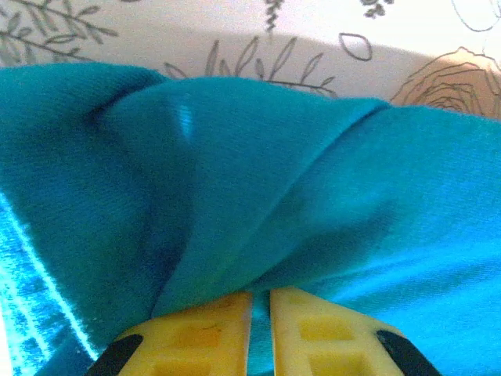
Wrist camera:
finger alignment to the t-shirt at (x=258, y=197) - left by 0.1 centimetres; up by 4.2 centimetres
